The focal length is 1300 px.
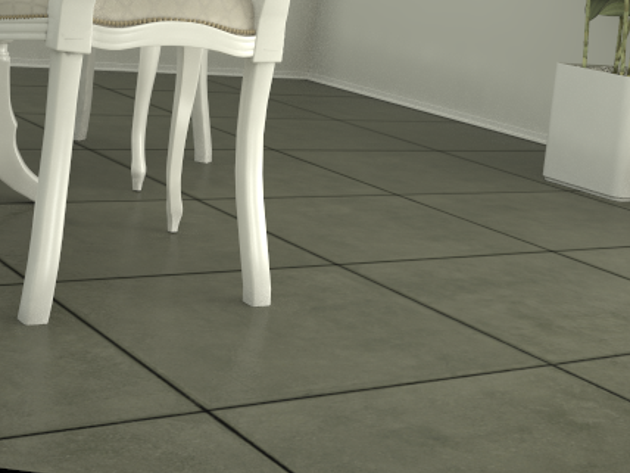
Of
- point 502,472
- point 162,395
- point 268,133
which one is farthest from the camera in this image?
point 268,133

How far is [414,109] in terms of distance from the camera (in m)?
5.25

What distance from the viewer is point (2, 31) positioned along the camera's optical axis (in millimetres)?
2027

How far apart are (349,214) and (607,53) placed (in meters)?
1.73

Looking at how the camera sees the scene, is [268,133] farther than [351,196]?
Yes

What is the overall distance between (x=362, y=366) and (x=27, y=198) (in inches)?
45.8

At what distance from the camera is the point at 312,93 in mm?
5421

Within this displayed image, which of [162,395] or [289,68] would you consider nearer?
[162,395]

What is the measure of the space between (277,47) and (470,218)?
1.13m

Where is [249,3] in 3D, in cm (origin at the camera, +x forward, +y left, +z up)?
(215, 11, 38)

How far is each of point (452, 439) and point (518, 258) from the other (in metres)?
1.12

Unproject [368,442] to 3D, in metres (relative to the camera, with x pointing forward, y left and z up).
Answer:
(1.70, -0.07, -0.26)

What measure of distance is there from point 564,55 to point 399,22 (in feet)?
3.29

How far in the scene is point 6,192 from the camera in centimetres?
292

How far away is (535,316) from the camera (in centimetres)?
237

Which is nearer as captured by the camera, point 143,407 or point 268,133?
point 143,407

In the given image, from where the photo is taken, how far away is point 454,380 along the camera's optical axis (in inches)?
77.6

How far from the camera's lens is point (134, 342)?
2.00 metres

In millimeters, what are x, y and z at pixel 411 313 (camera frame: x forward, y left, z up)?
(2304, -169, -132)

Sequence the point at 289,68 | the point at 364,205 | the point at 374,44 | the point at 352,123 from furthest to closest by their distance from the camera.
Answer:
the point at 289,68 > the point at 374,44 > the point at 352,123 > the point at 364,205

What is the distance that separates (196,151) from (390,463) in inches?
79.1

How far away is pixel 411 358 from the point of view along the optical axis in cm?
205

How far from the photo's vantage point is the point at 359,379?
1.94 meters
